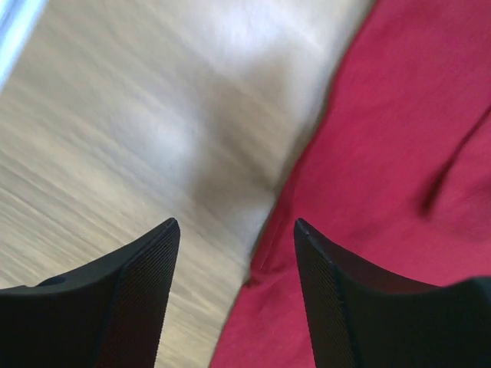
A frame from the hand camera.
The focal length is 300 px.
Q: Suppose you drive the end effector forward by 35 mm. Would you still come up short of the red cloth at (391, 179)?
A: Nope
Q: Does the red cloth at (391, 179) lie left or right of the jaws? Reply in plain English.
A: The side of the gripper that the red cloth at (391, 179) is on is the right.
